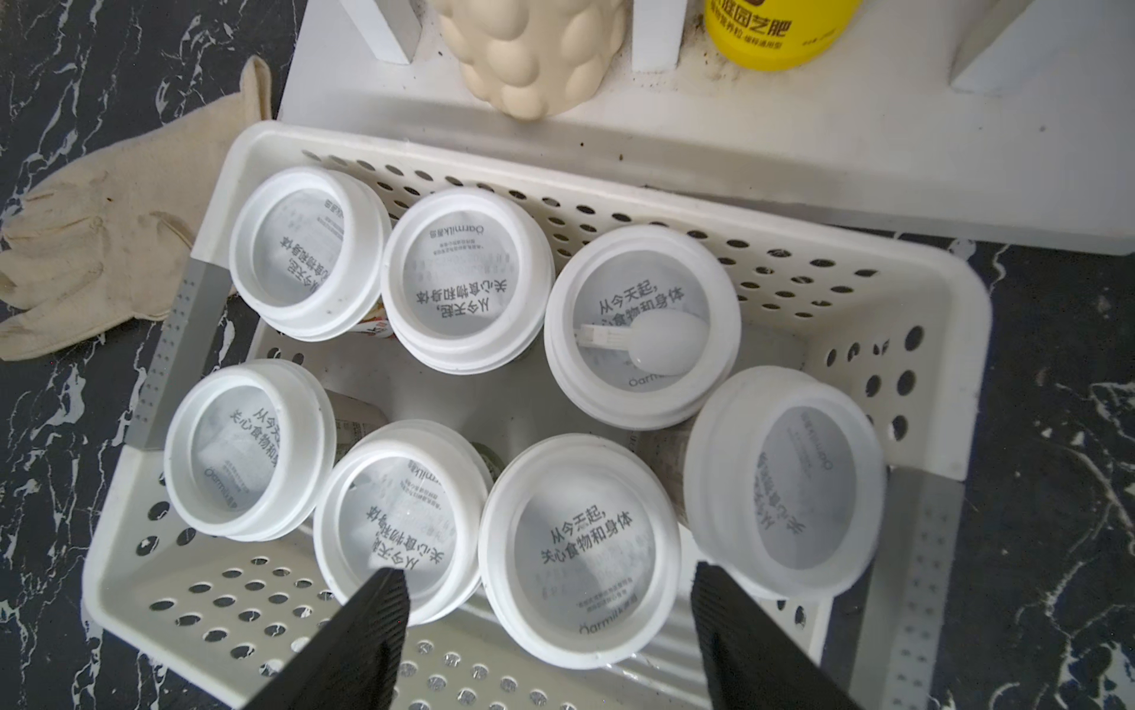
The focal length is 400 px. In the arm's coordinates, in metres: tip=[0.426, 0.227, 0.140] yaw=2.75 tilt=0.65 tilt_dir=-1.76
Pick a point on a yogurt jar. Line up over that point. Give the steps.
Yogurt jar: pixel (581, 548)
Where the gripper would land: (573, 537)
Offset right in the image ~ 0.002 m
Offset up in the image ~ -0.003 m
Image right, in the arm's axes = (cos(yaw), sin(yaw)) = (cos(2.75), sin(2.75)) = (-0.924, 0.382)
Image up, in the arm's axes = (-sin(yaw), cos(yaw)) = (-0.382, -0.924)
Move = offset right * image right + offset up * image up = 0.002 * (-0.924, 0.382) + (-0.003) * (-0.382, -0.924) = (-0.001, 0.004) m
New position = tip + move = (0.426, 0.227) + (-0.001, 0.004) = (0.425, 0.231) m
Distance to move = sqrt((-0.001)**2 + 0.004**2) = 0.004 m
Lined up to begin with (within 0.02 m)? 0.004 < 0.02, so yes
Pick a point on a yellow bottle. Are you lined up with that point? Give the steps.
Yellow bottle: pixel (770, 35)
Where the gripper would land: (573, 537)
Offset right in the image ~ 0.090 m
Offset up in the image ~ 0.204 m
Image right, in the arm's axes = (cos(yaw), sin(yaw)) = (cos(2.75), sin(2.75)) = (-0.924, 0.382)
Image up, in the arm's axes = (-sin(yaw), cos(yaw)) = (-0.382, -0.924)
Move = offset right * image right + offset up * image up = 0.090 * (-0.924, 0.382) + 0.204 * (-0.382, -0.924) = (-0.161, -0.154) m
New position = tip + move = (0.426, 0.227) + (-0.161, -0.154) = (0.265, 0.073) m
Distance to move = sqrt((-0.161)**2 + (-0.154)**2) = 0.223 m
Lined up (within 0.02 m)? 0.223 >= 0.02, so no
